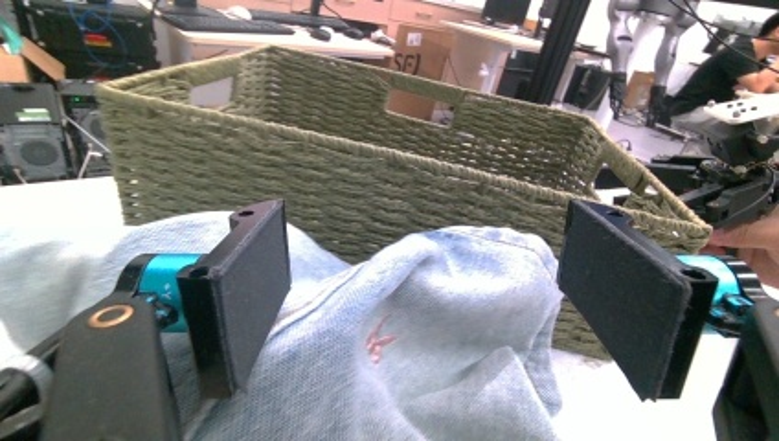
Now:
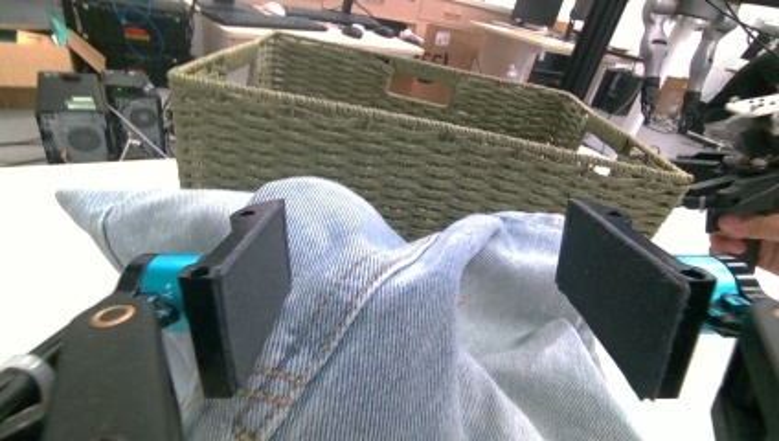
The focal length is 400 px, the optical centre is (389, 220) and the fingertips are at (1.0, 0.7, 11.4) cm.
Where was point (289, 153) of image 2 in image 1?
[224, 176]
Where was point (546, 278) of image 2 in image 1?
[487, 306]
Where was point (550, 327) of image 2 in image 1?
[494, 358]
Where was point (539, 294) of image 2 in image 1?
[481, 322]
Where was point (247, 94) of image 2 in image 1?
[182, 112]
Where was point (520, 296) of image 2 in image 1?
[460, 326]
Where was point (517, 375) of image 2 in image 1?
[453, 419]
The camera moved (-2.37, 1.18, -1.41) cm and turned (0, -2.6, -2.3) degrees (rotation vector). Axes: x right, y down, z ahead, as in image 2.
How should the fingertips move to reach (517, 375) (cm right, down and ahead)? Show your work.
Match in image 1: (453, 419)
Lens distortion: small
Without the rotation = (453, 419) rotated by (0, 2.6, 2.3) degrees = (464, 423)
Shift in x = 464 − 517 = -53 px
Pixels from centre = 464 − 389 = 75 px
Depth = (focal length × move right − pixels from centre × move ahead) ÷ shift = (400 × (-2.37) − 75 × (-1.41)) ÷ (-53) = (-948 − (-105.75)) ÷ (-53) = -842.25 ÷ (-53) = 15.9 cm
Right of the camera = (x − centre x) × depth ÷ focal length = (517 − 389) × 15.9 ÷ 400 = 5.1 cm
Down from the camera = (y − centre y) × depth ÷ focal length = (375 − 220) × 15.9 ÷ 400 = 6.2 cm
From the fingertips = (right, down, depth) − fingertips = (5.1, 6.2, 15.9) − (1.0, 0.7, 11.4) = (4.1, 5.5, 4.5) cm
If I closed now, would that point be between the fingertips? no
